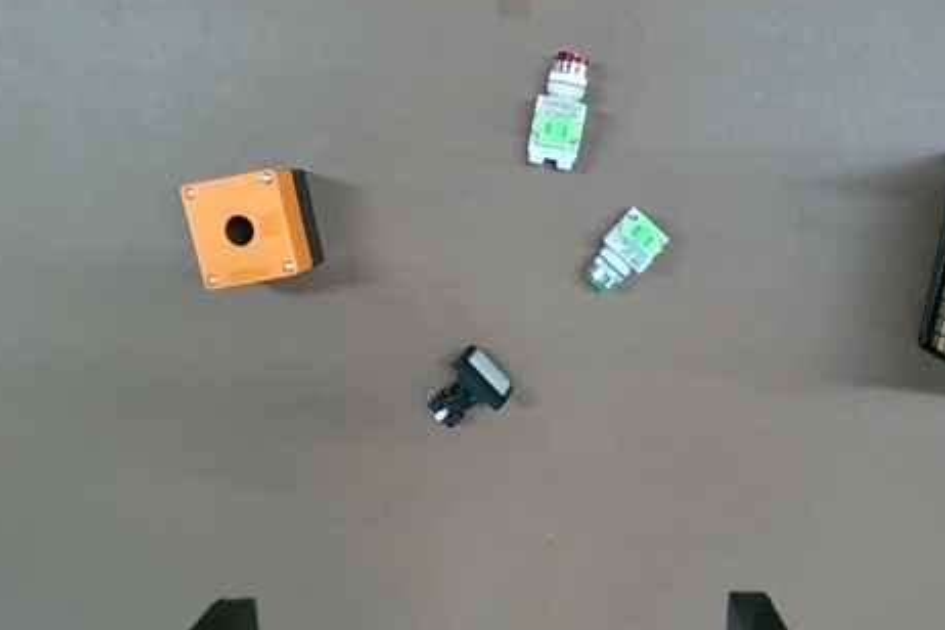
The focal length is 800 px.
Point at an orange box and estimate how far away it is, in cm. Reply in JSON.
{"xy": [252, 228], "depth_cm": 57.4}
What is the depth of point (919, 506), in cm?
66.1
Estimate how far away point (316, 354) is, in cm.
65.1
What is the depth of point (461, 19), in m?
0.595
